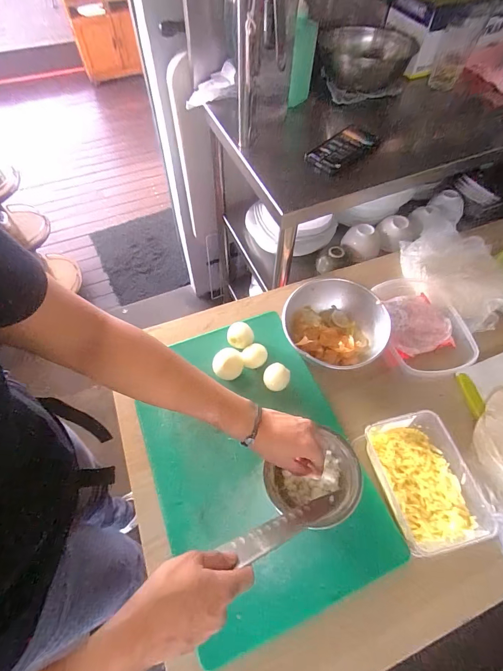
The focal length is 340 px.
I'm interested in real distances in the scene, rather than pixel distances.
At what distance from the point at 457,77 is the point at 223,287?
105.0cm

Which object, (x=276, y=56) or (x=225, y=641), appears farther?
(x=276, y=56)

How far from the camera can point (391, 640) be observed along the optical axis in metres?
0.417

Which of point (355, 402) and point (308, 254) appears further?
point (308, 254)

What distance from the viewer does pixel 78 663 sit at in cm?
24.8

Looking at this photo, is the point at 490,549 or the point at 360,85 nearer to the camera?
the point at 490,549

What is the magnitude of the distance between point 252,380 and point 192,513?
22.5cm

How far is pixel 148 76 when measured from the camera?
88.0 cm

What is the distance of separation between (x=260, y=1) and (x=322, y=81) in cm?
39.4

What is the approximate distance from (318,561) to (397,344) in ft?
1.190

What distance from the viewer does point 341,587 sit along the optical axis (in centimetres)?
43.5

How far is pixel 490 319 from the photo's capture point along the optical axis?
668mm

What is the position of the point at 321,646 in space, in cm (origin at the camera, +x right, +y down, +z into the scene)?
(8.9, 39.2, 42.4)

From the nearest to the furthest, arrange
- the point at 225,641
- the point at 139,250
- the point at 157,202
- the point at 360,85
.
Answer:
the point at 225,641 → the point at 360,85 → the point at 139,250 → the point at 157,202

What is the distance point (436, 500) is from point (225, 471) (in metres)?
0.306

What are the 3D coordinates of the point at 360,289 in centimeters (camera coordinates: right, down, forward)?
(20.4, -8.6, 62.8)

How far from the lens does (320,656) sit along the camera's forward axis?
419mm

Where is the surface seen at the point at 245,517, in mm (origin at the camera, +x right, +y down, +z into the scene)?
(-8, 255, 472)

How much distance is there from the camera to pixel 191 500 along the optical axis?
48.7cm

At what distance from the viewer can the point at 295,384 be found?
0.599m

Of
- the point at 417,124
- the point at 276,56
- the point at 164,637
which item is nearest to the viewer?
the point at 164,637

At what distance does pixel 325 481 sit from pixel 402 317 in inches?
13.47

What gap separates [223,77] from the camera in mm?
809
